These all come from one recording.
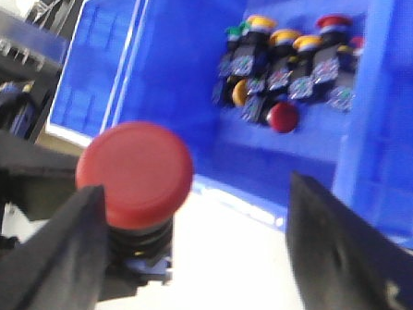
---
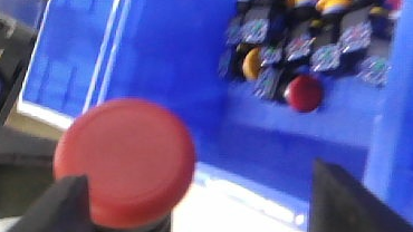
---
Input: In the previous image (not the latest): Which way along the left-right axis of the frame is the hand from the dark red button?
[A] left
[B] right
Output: [B] right
